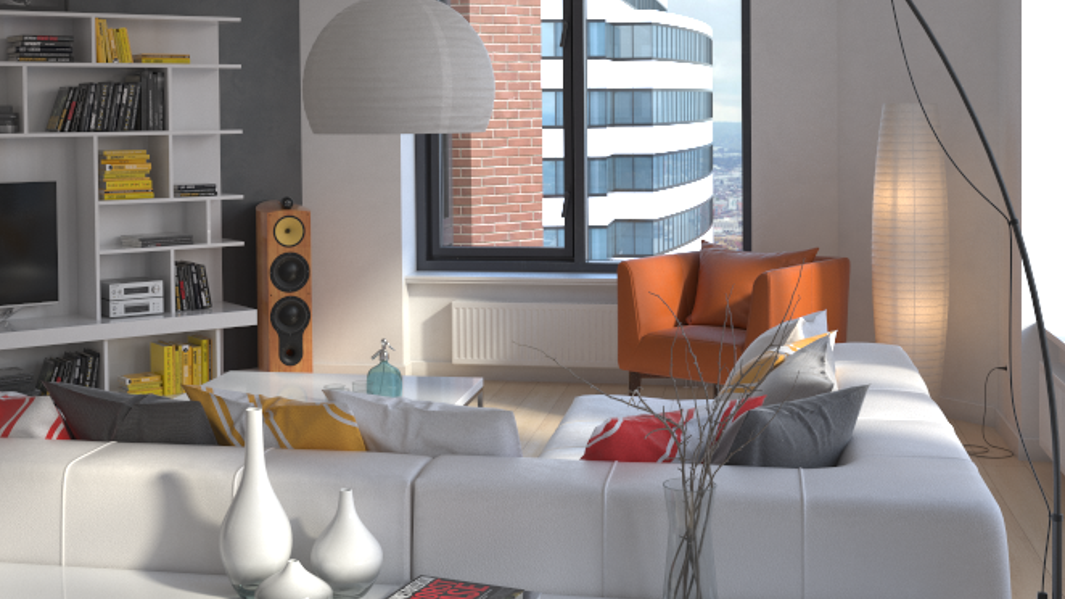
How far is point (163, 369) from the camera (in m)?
7.469
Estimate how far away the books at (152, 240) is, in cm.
756.7
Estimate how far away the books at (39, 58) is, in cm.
721.1
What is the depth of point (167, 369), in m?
7.502
